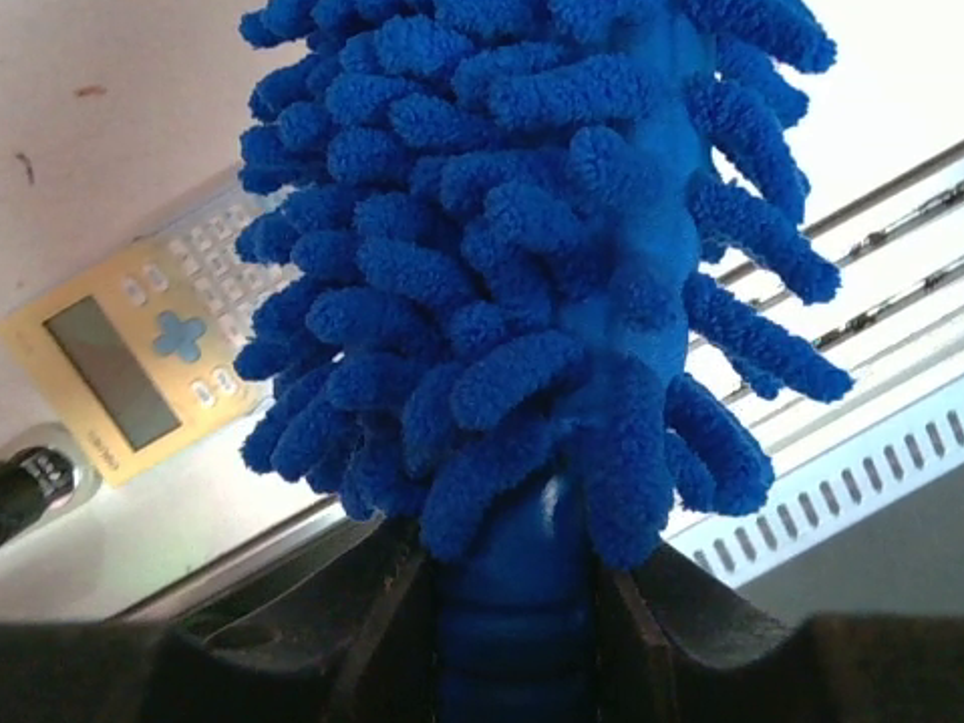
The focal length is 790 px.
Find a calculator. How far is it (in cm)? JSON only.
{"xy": [131, 347], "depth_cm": 30.3}
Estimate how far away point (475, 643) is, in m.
0.105
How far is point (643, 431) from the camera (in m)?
0.100
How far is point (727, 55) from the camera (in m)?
0.115
